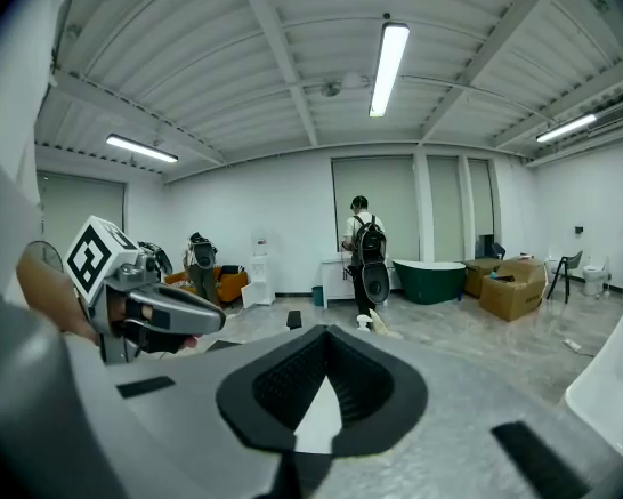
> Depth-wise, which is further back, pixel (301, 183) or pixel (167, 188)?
Pixel (167, 188)
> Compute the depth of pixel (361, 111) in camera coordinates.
1.97 m
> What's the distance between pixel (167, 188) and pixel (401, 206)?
5.69 m
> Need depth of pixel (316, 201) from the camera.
3.16 m
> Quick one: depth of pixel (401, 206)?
2.96 m
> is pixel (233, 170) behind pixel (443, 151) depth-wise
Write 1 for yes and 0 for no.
1
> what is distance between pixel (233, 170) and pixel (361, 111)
2.81 m
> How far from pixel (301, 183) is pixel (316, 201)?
0.47 m
